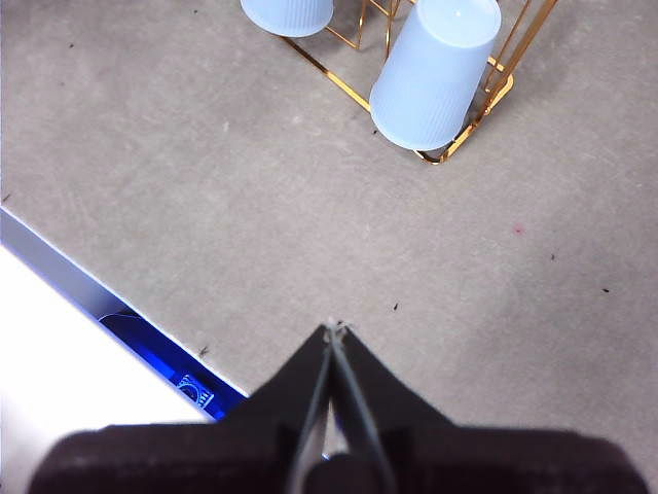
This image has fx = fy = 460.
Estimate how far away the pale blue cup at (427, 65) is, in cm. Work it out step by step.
Physical span ~ 6.7 cm
Edges: (390, 51), (477, 84)
Span in pixels = sqrt((477 - 390)**2 + (84 - 51)**2) = 93 px
Distance from the camera = focal length * physical span / span in pixels = 460 * 6.7 / 93 = 33.1 cm
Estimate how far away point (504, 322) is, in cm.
39.8
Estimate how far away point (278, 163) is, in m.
0.424
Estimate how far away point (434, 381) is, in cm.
38.3
